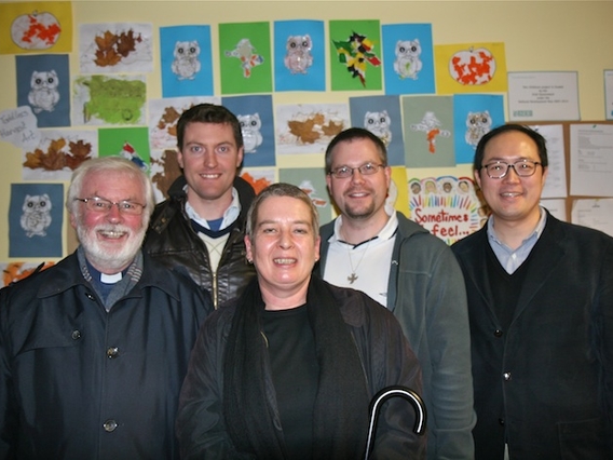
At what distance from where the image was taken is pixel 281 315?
165cm

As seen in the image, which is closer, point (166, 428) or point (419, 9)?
point (166, 428)

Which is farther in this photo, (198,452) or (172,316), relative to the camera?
(172,316)

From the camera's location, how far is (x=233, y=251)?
85.9 inches

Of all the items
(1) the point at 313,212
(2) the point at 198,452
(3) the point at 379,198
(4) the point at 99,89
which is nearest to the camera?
(2) the point at 198,452

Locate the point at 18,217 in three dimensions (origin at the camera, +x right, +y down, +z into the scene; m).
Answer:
(-1.67, -0.07, 2.79)

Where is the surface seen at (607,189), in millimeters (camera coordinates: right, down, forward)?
(1823, -245, 2910)

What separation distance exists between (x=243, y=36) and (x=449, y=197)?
155 centimetres

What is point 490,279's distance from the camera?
2.08 metres

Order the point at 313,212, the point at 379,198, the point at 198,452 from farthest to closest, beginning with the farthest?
the point at 379,198
the point at 313,212
the point at 198,452

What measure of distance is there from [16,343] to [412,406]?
1.38 m

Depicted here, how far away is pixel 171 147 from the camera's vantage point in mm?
2832

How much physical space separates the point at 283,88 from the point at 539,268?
1721 millimetres

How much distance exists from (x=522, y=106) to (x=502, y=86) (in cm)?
17

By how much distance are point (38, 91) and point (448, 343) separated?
264 cm

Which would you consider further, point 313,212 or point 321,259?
point 321,259

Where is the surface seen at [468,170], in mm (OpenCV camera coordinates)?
(976, -360, 2883)

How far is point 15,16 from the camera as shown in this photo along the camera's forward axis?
2828mm

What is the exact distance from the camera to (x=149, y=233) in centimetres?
223

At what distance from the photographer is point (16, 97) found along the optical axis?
282 centimetres

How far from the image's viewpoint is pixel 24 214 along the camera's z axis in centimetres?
279

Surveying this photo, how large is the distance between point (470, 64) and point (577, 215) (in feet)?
3.68

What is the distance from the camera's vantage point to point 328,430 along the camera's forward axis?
1.44 meters
